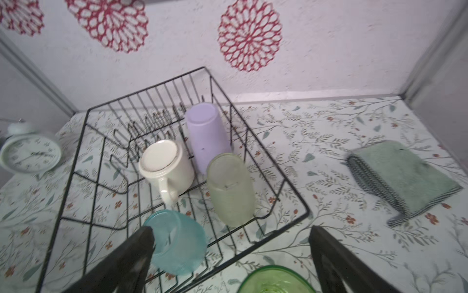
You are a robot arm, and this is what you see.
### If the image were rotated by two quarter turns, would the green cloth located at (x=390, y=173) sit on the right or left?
Left

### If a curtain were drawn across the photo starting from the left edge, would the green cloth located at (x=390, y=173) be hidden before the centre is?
No

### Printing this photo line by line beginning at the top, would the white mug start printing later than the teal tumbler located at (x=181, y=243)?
No

